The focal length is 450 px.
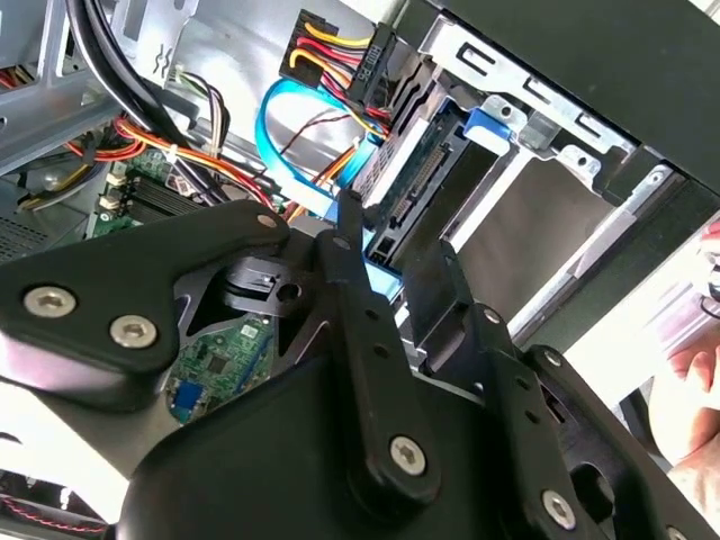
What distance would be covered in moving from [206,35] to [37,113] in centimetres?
12.4

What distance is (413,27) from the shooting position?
0.434ft

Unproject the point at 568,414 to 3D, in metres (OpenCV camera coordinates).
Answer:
(0.051, 0.036, 0.107)

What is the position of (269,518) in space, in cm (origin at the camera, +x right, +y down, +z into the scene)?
(-1.1, 3.2, 5.6)

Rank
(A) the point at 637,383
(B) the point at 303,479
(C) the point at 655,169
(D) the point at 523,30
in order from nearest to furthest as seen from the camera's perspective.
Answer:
(B) the point at 303,479 < (D) the point at 523,30 < (C) the point at 655,169 < (A) the point at 637,383

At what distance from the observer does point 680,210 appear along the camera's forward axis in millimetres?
156

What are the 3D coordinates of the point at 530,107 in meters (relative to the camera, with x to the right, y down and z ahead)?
(0.060, -0.056, 0.155)

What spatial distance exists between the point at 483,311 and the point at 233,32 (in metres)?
0.256

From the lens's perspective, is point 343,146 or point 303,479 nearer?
point 303,479

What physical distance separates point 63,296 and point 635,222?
178 millimetres

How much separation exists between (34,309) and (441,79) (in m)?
0.162

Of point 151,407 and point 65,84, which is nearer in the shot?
point 151,407

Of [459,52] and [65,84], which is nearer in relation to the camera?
[459,52]

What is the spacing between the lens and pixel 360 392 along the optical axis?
7.2cm

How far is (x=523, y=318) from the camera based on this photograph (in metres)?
0.192

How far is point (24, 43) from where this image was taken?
0.245 meters

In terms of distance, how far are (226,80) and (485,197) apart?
0.212m

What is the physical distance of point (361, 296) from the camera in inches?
3.86

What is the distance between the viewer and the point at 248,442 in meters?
0.064

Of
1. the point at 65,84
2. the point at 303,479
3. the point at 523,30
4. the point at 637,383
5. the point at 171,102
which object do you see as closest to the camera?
the point at 303,479

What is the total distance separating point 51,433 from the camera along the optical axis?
6.2cm

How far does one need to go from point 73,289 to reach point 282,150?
272mm

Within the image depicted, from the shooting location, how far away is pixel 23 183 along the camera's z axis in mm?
332
